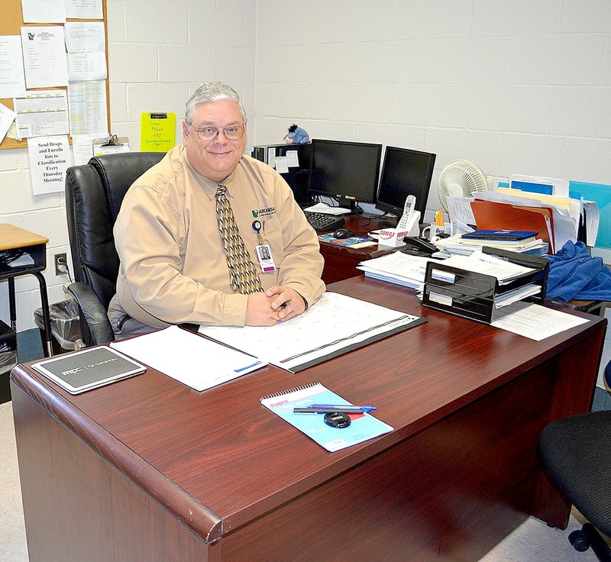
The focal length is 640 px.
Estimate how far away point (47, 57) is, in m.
3.08
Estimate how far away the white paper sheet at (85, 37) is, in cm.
320.9
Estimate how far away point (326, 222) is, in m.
3.19
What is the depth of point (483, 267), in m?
1.93
